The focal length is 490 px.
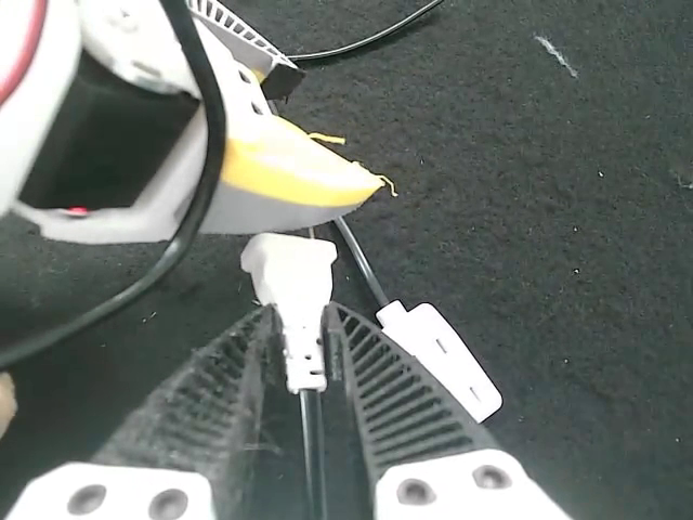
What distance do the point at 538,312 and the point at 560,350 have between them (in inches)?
0.73

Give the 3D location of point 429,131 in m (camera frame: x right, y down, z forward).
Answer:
(0.045, -0.062, 0.252)

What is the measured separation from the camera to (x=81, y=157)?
3.37 inches

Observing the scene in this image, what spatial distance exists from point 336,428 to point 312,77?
0.169 meters

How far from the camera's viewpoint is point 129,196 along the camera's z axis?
0.097 m

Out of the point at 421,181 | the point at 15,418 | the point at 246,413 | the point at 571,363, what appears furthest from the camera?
the point at 421,181

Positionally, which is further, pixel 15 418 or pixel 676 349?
pixel 676 349

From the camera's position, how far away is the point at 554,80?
281 millimetres

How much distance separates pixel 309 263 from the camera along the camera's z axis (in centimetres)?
13.4

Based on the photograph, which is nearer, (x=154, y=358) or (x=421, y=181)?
(x=154, y=358)

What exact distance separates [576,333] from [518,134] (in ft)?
0.350

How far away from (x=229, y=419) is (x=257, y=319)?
0.035 meters

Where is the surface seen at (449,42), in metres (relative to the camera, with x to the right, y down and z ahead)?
(0.061, -0.119, 0.278)

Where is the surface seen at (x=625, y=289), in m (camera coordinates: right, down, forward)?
(0.136, 0.017, 0.237)

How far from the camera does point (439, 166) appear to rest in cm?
24.5

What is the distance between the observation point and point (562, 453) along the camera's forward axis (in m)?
0.202

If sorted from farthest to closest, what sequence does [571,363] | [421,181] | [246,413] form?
[421,181] > [571,363] > [246,413]

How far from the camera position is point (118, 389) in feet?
0.599

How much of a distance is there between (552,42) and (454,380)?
0.723 feet

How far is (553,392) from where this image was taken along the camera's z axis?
0.692 ft

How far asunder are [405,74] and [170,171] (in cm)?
19.8

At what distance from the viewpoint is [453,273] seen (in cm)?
22.4

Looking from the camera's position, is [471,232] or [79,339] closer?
[79,339]
